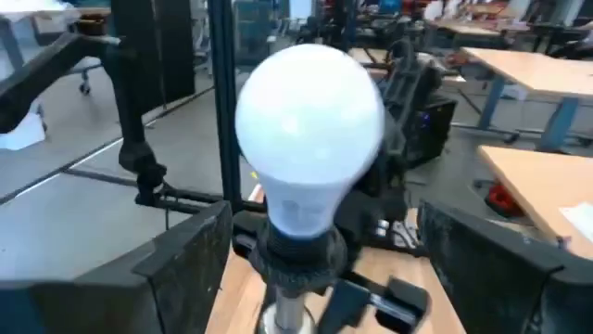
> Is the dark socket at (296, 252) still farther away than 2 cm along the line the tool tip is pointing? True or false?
true
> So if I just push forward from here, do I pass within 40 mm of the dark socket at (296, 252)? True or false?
false
